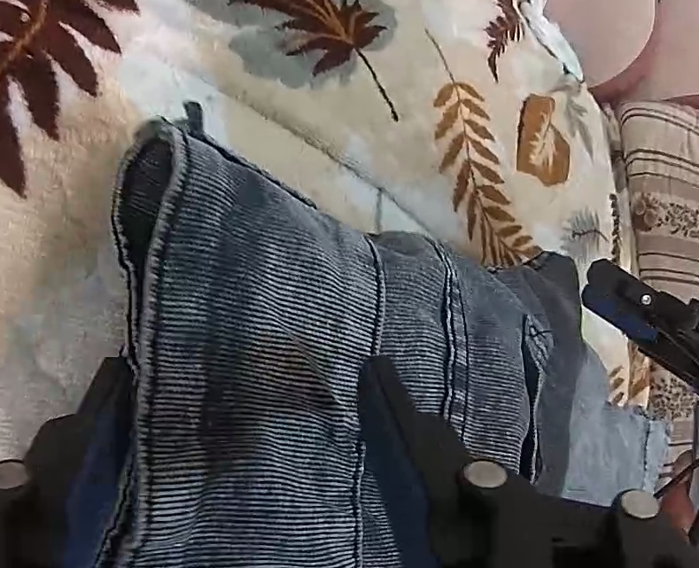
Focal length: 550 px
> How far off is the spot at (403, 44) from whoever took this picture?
Around 297 millimeters
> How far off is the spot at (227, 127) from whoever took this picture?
Around 172 millimeters
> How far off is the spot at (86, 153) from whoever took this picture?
Around 128 millimeters
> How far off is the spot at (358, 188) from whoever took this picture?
Around 228 millimeters
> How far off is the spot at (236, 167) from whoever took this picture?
Around 131 millimeters
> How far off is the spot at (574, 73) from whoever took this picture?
Around 687 millimeters
